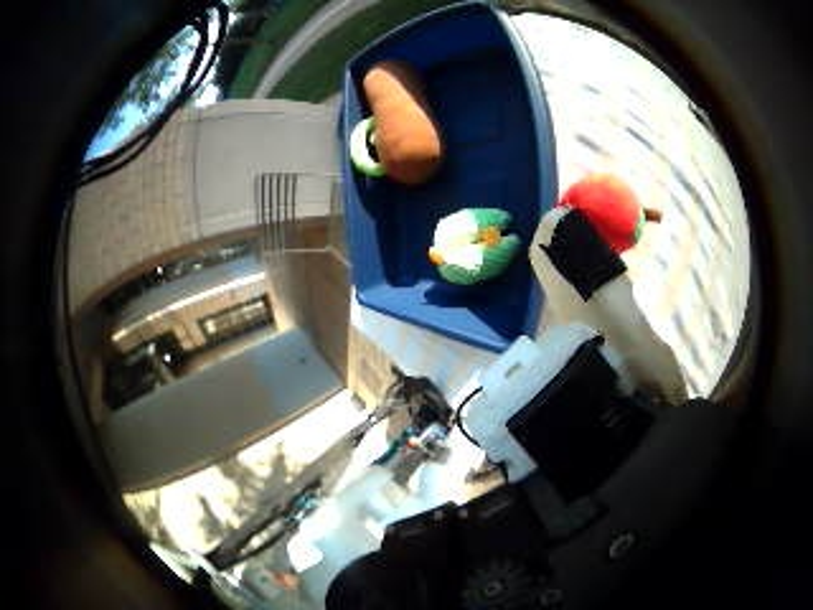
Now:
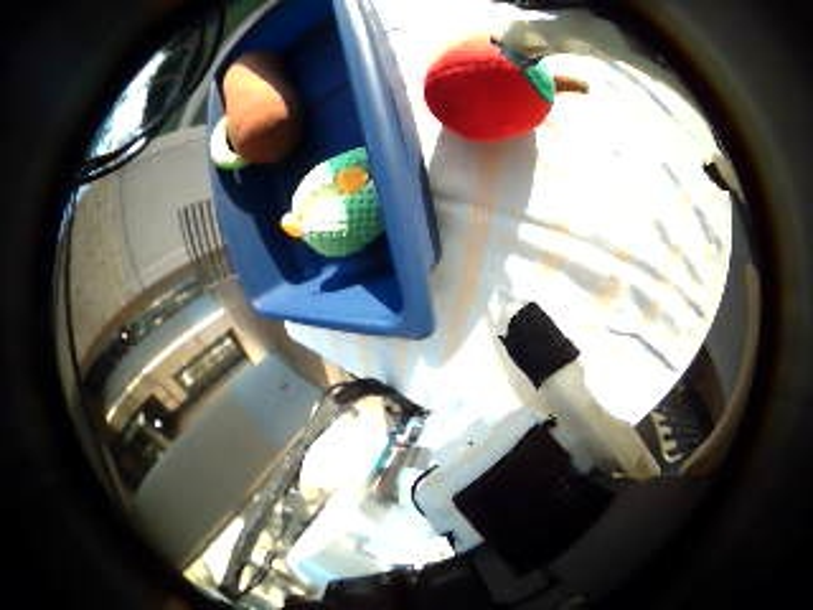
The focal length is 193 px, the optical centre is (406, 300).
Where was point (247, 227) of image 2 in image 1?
[368, 228]
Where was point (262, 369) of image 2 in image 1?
[285, 339]
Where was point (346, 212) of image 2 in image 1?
[482, 259]
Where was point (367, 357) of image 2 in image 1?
[428, 360]
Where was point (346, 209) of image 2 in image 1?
[483, 257]
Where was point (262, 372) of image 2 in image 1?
[285, 341]
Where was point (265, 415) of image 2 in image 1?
[276, 381]
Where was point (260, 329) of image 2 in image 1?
[297, 301]
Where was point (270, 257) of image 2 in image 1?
[380, 259]
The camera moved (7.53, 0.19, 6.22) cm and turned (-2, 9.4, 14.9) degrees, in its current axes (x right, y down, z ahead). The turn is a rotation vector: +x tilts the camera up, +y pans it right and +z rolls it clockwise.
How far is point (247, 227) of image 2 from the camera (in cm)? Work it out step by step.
In image 1: (368, 228)
Lens distortion: too large to triangulate
Depth ≈ 18.8 cm
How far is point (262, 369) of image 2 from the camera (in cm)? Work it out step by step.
In image 1: (285, 339)
Lens distortion: too large to triangulate
Depth ≈ 315.8 cm
